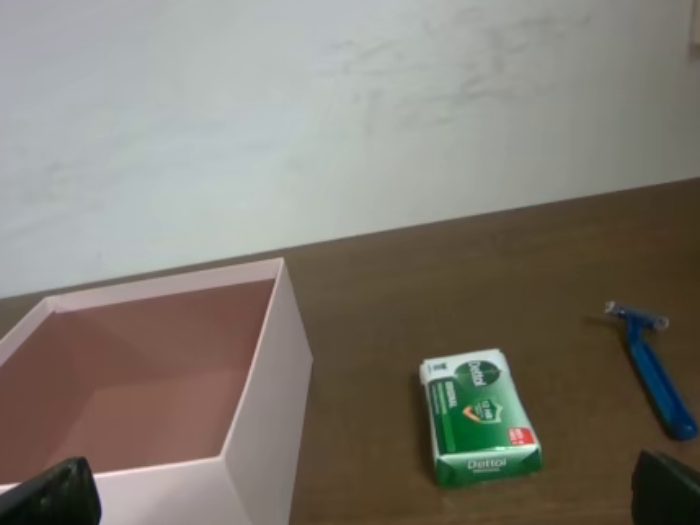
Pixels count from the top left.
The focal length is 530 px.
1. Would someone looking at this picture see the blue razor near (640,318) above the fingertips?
yes
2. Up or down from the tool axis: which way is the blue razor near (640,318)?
down
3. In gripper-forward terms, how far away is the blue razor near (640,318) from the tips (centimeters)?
26.3 centimeters
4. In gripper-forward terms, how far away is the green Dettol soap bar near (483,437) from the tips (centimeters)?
15.8 centimeters
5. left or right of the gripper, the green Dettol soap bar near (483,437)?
right
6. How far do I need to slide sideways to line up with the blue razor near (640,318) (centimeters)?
right by 20.4 centimeters
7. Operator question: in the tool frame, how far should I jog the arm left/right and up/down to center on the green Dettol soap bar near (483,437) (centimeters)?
right by 7.1 centimeters and down by 12.1 centimeters
